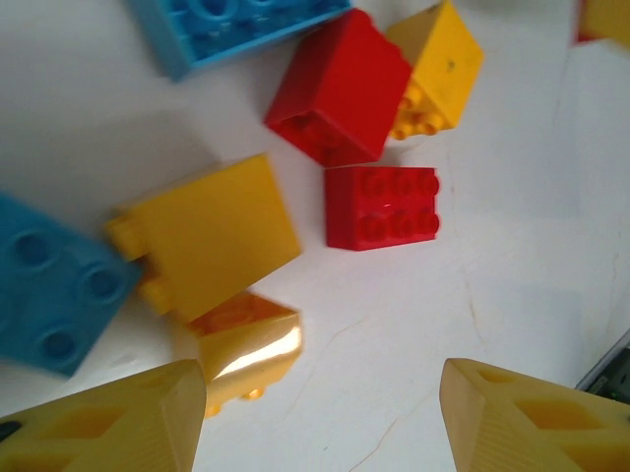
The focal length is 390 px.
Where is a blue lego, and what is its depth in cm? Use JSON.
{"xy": [66, 284], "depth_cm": 9.0}
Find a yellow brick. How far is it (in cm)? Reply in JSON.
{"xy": [218, 233], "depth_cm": 9.9}
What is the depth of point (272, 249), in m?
0.109
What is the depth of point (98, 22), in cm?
10.7
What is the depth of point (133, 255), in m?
0.091
